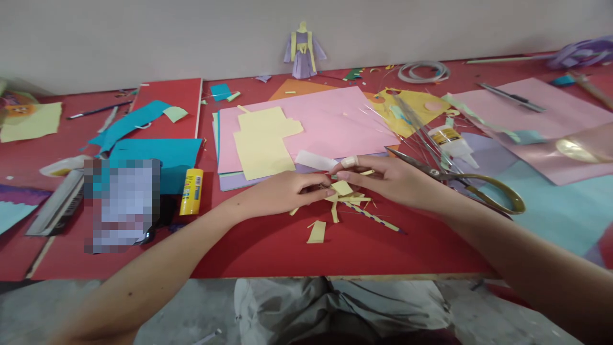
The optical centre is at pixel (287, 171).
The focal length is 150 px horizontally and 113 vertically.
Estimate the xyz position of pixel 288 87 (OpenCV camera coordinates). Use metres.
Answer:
(0.003, -0.266, 0.358)

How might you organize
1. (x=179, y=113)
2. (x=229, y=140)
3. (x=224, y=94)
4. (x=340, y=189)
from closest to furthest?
(x=340, y=189), (x=229, y=140), (x=179, y=113), (x=224, y=94)

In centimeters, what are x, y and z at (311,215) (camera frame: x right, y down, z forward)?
(3.5, 8.9, 22.3)

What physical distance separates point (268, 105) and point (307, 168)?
0.700ft

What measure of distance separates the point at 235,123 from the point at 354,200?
11.72 inches

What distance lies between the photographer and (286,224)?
0.22 m

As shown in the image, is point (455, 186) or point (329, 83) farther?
point (329, 83)

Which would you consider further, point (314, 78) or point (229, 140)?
point (314, 78)

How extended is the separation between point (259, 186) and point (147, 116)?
35.8cm

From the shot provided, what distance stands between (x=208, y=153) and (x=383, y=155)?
0.33m

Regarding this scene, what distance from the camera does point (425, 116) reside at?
0.959ft

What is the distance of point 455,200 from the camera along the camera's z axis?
0.15 m

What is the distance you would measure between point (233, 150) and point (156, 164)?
0.411 ft

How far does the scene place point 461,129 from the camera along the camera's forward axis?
0.901 ft

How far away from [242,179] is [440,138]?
34.8 cm

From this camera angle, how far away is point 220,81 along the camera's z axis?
0.39 metres

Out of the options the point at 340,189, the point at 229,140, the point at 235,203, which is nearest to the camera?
the point at 235,203

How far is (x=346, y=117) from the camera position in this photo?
0.986 feet

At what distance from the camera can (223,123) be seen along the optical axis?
320 mm

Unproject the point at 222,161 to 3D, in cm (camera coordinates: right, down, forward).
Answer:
(-12.0, -2.3, 27.7)

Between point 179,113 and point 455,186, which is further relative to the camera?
point 179,113

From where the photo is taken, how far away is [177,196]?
0.26m

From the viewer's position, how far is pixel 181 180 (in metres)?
0.27
